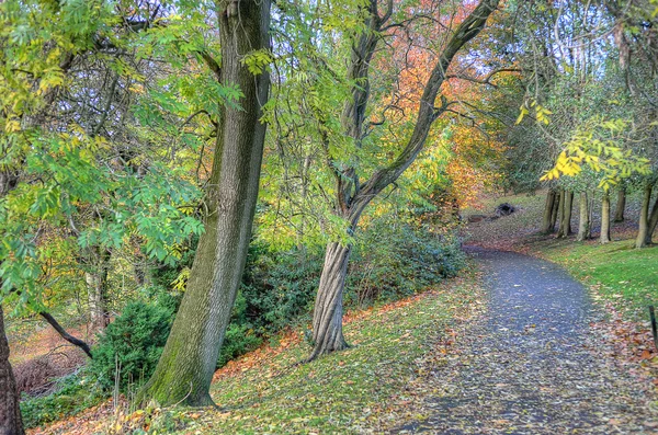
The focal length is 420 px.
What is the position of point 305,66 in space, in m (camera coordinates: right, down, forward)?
(-0.30, -1.90, 5.25)

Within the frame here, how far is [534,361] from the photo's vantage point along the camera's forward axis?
598 centimetres

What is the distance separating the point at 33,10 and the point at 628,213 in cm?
2846

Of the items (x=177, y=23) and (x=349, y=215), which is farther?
(x=349, y=215)

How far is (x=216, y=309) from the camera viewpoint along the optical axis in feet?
16.8

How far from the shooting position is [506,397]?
4.76 meters

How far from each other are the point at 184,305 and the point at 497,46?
12.2m

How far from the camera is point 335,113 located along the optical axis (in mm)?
7902

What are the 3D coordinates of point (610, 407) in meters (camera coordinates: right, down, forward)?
(2.85, 1.92, 4.24)

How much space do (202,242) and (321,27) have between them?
11.3ft

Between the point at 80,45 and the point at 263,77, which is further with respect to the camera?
the point at 263,77

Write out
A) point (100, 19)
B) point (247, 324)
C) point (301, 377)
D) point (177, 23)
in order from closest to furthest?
point (100, 19) → point (177, 23) → point (301, 377) → point (247, 324)

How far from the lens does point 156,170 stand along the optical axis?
4211mm

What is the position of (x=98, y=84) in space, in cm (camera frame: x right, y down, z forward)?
(-300, -173, 545)

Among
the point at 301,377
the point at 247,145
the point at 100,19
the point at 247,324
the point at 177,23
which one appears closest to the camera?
the point at 100,19

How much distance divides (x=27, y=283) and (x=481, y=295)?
10.1m

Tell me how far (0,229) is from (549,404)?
18.3 feet

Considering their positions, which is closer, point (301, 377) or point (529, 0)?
point (529, 0)

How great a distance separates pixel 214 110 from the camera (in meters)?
4.85

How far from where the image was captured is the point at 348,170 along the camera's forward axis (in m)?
7.38

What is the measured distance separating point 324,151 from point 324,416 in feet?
12.5

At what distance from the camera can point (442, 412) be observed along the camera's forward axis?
4.44 meters

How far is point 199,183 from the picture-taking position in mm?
5926
